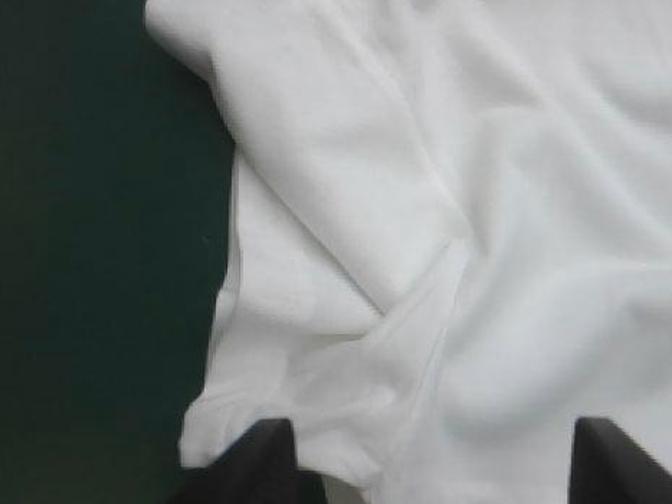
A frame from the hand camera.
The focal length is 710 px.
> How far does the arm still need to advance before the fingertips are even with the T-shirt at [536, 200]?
137 mm
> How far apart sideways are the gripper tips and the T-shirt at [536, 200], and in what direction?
35 mm right
